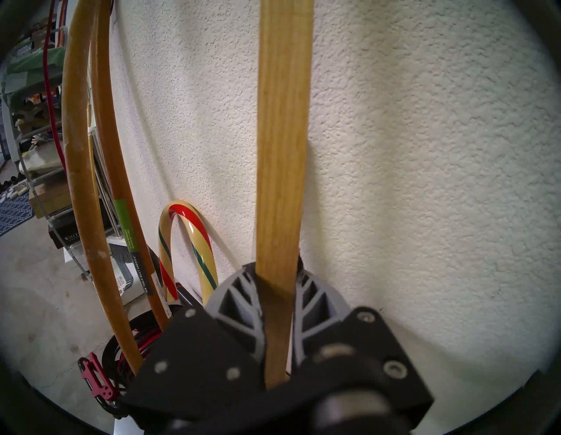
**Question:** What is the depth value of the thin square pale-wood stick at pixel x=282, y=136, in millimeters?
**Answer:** Estimated at 89 millimetres.

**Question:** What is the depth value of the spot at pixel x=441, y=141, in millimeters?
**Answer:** Estimated at 94 millimetres.

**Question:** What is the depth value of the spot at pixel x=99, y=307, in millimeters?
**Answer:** Estimated at 811 millimetres.

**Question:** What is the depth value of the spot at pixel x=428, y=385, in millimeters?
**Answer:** Estimated at 162 millimetres.

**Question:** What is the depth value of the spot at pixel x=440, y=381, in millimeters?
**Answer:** Estimated at 151 millimetres.

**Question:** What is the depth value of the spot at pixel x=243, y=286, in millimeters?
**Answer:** Estimated at 101 millimetres.

